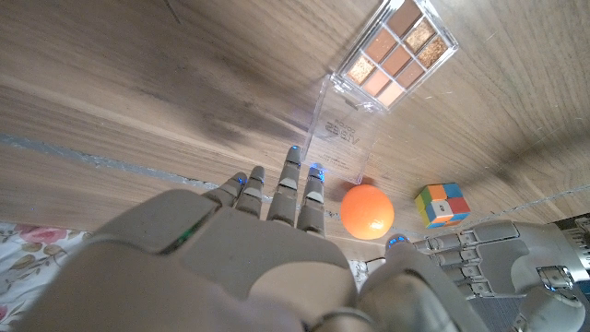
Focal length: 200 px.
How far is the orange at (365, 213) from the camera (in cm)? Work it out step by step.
Physical size ≈ 7.1 cm
Opposite edges: (348, 231), (384, 194)
Size in the image = √((384 − 348)² + (231 − 194)²) = 52 px
Distance from the camera = focal length × physical size / size in the image = 200 × 7.1 / 52 = 27.3 cm
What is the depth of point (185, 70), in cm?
16.1
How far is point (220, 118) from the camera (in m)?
0.200
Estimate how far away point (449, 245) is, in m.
0.325
